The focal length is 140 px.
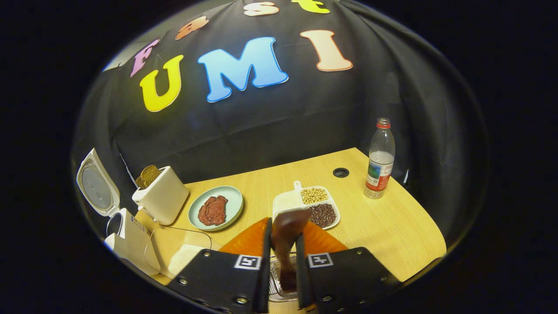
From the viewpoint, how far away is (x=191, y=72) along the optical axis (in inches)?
15.50

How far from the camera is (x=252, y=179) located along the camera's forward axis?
1.677 ft

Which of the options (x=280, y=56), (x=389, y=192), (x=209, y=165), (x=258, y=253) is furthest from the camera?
(x=209, y=165)

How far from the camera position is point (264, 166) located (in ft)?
1.900

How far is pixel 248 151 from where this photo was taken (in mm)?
549

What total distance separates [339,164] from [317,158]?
98 millimetres

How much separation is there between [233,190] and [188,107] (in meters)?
0.436

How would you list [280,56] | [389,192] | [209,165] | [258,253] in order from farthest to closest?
[209,165] > [280,56] > [389,192] > [258,253]

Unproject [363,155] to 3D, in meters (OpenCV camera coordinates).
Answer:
(0.305, -0.014, 0.443)

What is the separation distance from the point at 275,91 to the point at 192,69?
15.66 inches

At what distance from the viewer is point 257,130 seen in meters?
0.508

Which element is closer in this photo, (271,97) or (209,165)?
(271,97)

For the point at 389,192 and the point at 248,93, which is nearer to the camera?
the point at 389,192

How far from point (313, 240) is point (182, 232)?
44.1cm

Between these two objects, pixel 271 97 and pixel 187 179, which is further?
pixel 187 179

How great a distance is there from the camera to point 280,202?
35.4 centimetres

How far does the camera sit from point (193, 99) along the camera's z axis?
452 millimetres

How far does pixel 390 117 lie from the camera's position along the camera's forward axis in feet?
1.423

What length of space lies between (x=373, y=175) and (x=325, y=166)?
0.212m

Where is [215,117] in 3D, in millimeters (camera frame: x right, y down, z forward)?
(-252, -189, 487)

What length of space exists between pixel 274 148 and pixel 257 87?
0.275 m

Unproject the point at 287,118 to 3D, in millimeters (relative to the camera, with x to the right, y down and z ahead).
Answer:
(30, -167, 489)

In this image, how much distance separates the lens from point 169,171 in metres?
0.410
